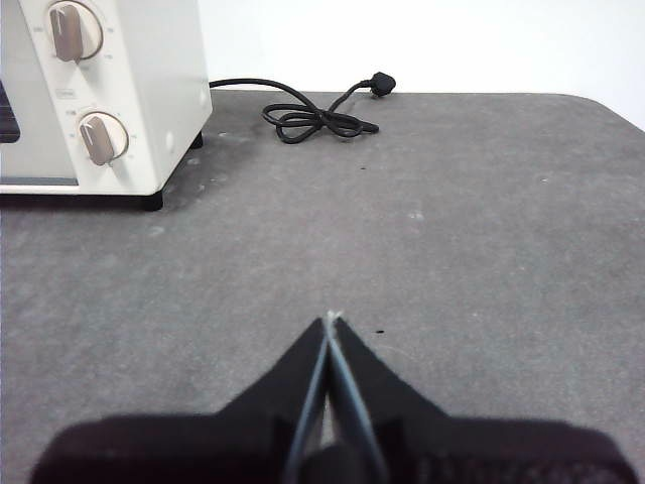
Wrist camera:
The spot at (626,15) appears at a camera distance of 64 cm.
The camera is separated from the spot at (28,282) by 32 cm.
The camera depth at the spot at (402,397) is 8 cm.
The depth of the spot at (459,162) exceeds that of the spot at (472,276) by 17 cm.
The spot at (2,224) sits 38 cm from the camera.
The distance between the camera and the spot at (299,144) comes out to 54 cm.
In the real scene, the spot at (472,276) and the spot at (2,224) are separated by 38 cm, point to point.
